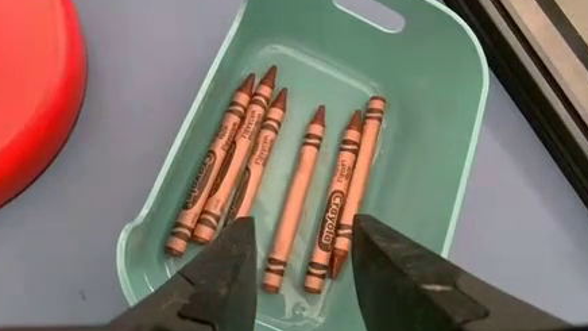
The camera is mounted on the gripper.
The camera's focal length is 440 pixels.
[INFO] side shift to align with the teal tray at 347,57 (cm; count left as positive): -3.1
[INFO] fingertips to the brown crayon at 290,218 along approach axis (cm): 8.2
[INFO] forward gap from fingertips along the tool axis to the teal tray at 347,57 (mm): 128
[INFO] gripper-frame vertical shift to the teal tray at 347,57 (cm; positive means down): -3.0
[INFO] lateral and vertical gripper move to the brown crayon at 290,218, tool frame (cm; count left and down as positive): (-0.2, 3.5)
